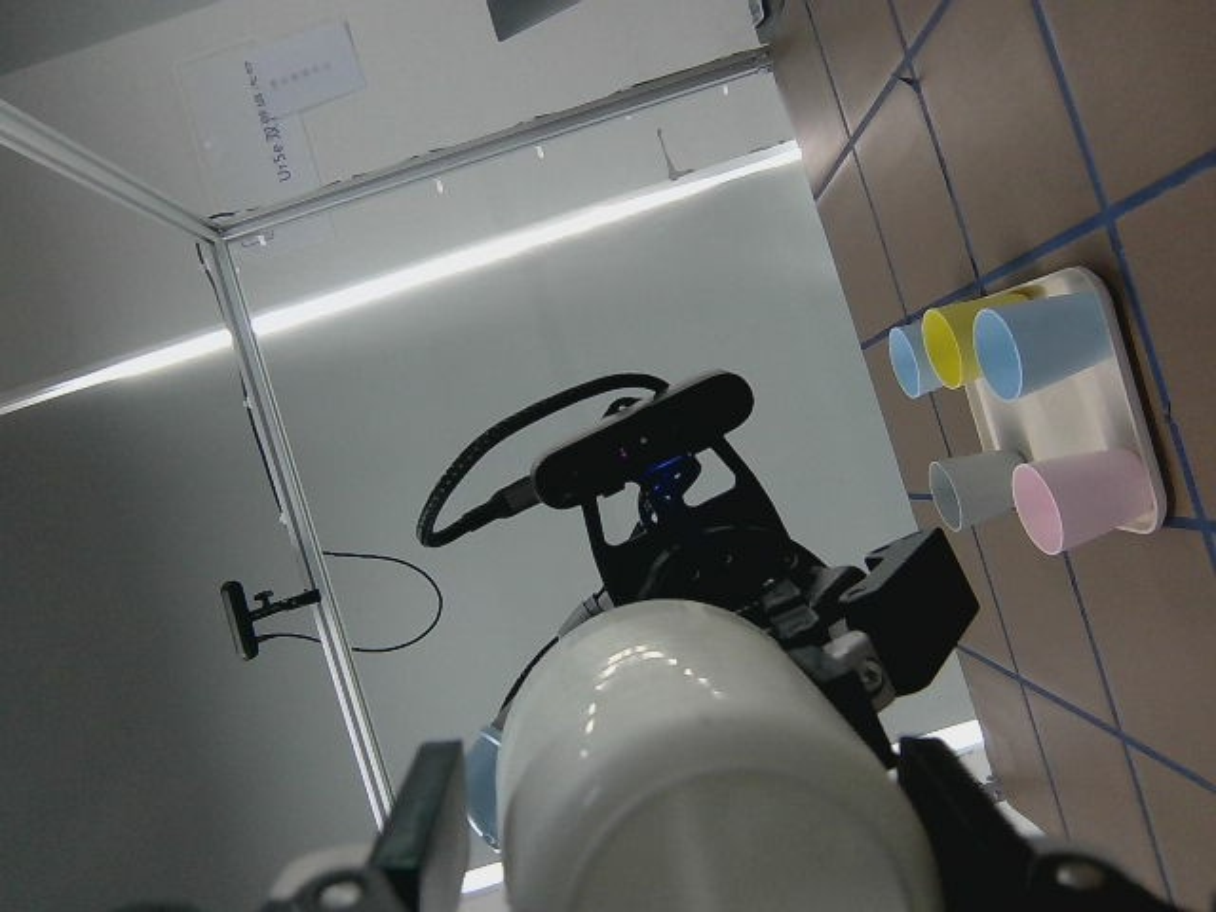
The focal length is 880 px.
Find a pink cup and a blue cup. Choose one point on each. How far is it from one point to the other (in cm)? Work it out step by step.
Pink cup: at (1070, 498), depth ≈ 67.7 cm
Blue cup: at (1045, 341), depth ≈ 66.4 cm
Gap across the image ≈ 12.2 cm
Depth gap = 67.7 − 66.4 = 1.3 cm
Straight-line distance = √(gap across the image² + depth gap²) = √(12.2² + 1.3²) = 12.3 cm
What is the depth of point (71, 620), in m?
2.65
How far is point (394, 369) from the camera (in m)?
2.64
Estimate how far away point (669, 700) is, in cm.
14.0
